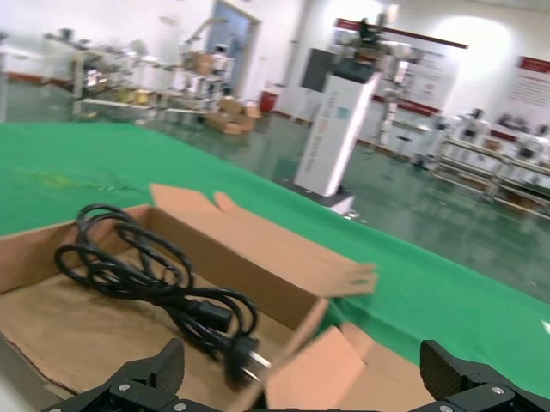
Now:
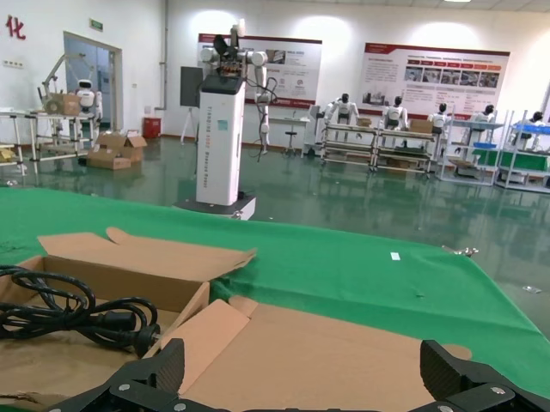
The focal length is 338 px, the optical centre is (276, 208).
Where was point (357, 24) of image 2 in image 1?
[518, 33]
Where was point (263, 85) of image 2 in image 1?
[396, 80]
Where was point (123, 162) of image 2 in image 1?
[234, 128]
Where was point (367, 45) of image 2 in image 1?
[524, 59]
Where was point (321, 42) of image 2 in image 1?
[467, 47]
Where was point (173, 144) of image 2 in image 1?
[283, 122]
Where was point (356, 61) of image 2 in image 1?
[503, 75]
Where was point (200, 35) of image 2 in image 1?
[338, 20]
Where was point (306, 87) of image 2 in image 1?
[434, 94]
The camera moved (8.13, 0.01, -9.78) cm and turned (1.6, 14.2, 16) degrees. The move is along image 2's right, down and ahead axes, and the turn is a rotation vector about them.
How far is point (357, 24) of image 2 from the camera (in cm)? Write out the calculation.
Same point in image 1: (518, 33)
Lens distortion: small
With the camera's turn undone = (518, 33) rotated by (-1.6, -14.2, -16) degrees = (360, 22)
Shift in x = 360 − 357 = 3 px, too small to triangulate
Depth by eye ≈ 597.0 cm
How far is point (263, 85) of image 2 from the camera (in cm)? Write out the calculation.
Same point in image 1: (396, 80)
Lens distortion: small
With the camera's turn undone = (396, 80) rotated by (-1.6, -14.2, -16) degrees = (272, 80)
Shift in x = 272 − 263 = 9 px, too small to triangulate
Depth by eye ≈ 260.8 cm
